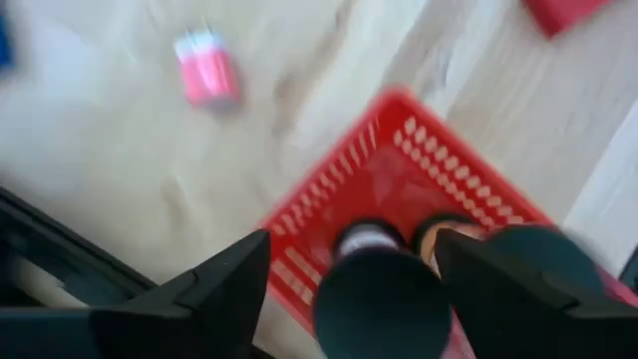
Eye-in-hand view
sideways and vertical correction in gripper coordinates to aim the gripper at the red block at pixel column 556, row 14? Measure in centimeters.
12.3 cm to the right; 8.3 cm up.
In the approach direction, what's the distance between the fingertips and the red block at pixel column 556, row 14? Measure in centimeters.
Roughly 10.8 cm.
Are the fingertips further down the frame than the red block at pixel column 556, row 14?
Yes.
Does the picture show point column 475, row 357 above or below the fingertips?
Below.
